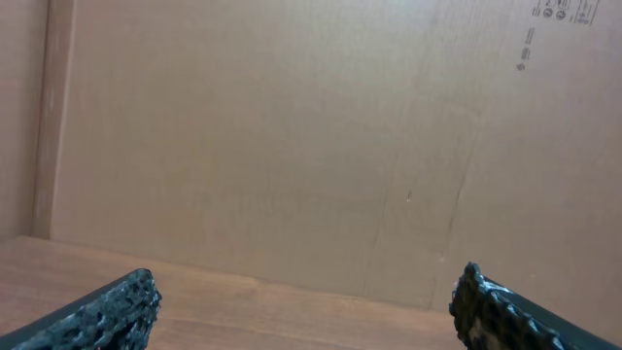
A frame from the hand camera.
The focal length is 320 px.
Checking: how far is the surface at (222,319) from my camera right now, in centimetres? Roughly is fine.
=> 51 cm.
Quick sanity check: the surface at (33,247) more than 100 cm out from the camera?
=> No.
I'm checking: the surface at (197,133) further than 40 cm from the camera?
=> Yes.
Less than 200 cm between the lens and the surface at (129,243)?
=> Yes.
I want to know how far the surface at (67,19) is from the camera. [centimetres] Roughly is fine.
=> 61 cm.
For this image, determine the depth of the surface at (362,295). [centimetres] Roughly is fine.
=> 67 cm.
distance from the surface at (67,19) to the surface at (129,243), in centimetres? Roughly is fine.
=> 46 cm.
